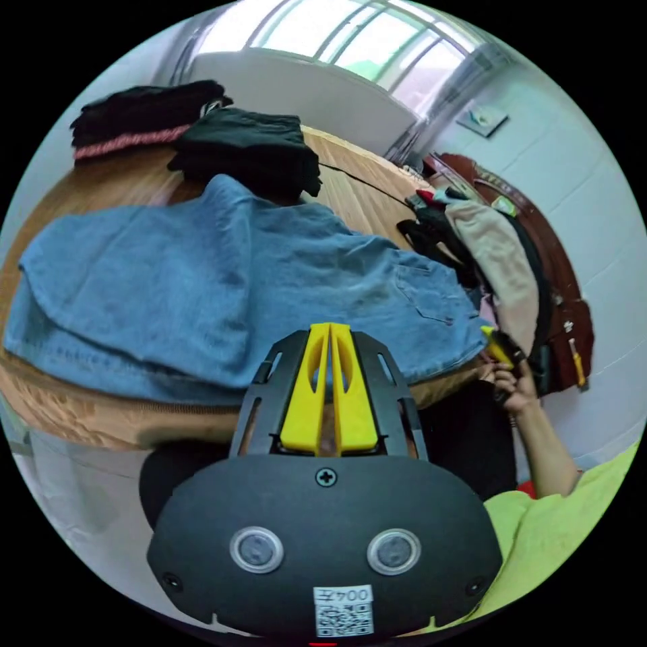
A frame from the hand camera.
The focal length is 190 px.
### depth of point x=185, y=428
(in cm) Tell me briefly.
17.2 cm from the camera.

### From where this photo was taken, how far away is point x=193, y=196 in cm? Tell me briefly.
Point x=193, y=196 sits about 31.3 cm away.

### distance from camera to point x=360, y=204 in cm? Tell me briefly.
Roughly 60.4 cm from the viewpoint.

